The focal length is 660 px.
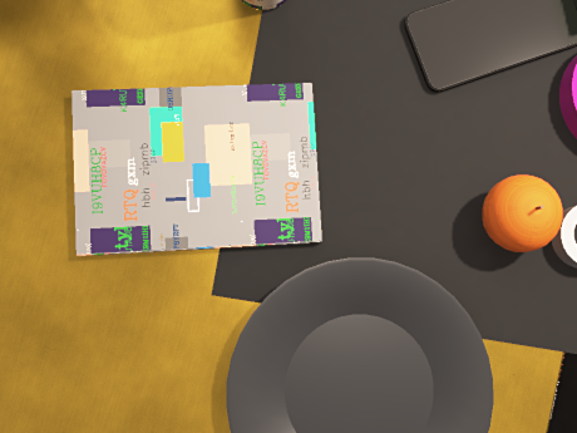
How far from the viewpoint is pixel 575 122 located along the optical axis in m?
0.549

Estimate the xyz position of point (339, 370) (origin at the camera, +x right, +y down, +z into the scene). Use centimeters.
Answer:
(4.1, 12.3, 52.4)

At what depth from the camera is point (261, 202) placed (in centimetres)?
53.3

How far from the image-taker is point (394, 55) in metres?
0.564

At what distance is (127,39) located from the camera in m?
0.557

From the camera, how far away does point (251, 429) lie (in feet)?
1.661

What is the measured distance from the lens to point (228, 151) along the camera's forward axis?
53.7 cm

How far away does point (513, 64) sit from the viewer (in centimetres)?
55.9

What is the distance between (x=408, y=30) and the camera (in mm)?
560

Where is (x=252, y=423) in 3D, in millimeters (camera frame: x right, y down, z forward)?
(-27, 159, 508)
